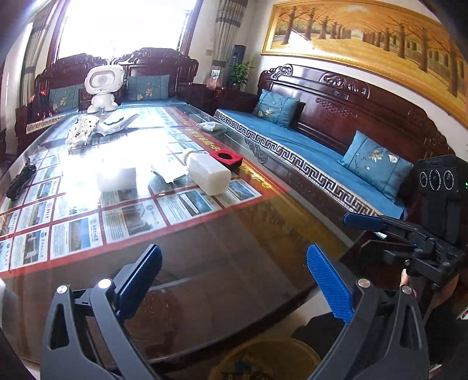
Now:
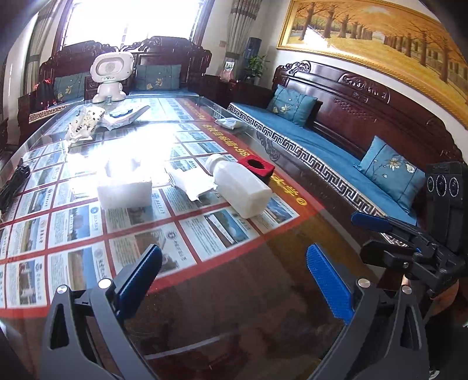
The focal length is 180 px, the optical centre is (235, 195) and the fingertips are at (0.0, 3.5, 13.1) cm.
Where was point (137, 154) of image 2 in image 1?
[127, 154]
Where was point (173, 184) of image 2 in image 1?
[153, 170]
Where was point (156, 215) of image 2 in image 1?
[139, 195]
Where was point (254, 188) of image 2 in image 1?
[213, 169]
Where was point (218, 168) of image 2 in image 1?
[190, 159]
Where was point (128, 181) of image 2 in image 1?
[118, 168]
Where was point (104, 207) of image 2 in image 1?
[99, 190]
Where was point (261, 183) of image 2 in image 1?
[224, 168]
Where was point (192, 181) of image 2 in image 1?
[169, 170]
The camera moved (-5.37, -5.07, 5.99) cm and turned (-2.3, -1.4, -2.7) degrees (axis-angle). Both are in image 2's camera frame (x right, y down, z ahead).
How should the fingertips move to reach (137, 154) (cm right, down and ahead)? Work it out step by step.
In image 1: (127, 154)
Lens distortion: too large to triangulate
Depth: about 25.4 cm
Right of the camera: about -15.8 cm
Down from the camera: about -6.6 cm
Offset = (right, down, depth) - fingertips = (-15.8, -6.6, 25.4) - (0.0, 3.5, 13.1) = (-15.8, -10.1, 12.3) cm
Is that point where the fingertips would close? no
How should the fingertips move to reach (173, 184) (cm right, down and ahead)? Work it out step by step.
In image 1: (153, 170)
Lens distortion: too large to triangulate
Depth: about 29.8 cm
Right of the camera: about -10.7 cm
Down from the camera: about -1.9 cm
Offset = (right, down, depth) - fingertips = (-10.7, -1.9, 29.8) - (0.0, 3.5, 13.1) = (-10.7, -5.4, 16.7) cm
Is that point where the fingertips would close? no
